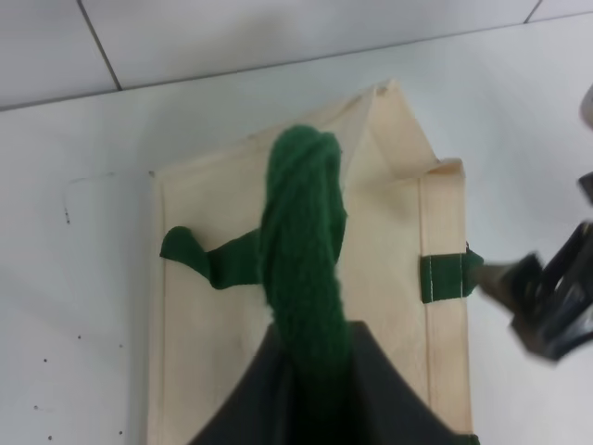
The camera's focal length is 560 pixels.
Can you measure the spot at column 533, row 400 to the spot at column 192, row 137?
(A) 361 mm
(B) 530 mm
(A)
Tell me the distance from the viewpoint to the spot at column 124, row 23.
(A) 424 mm
(B) 285 mm
(A)
Are the camera and the spot at column 77, row 293 separated by more than 900 mm?
(A) No
(B) Yes
(A)
Does the spot at column 382, row 294 sit beyond the 800 mm mark from the camera?
(A) Yes
(B) No
(B)
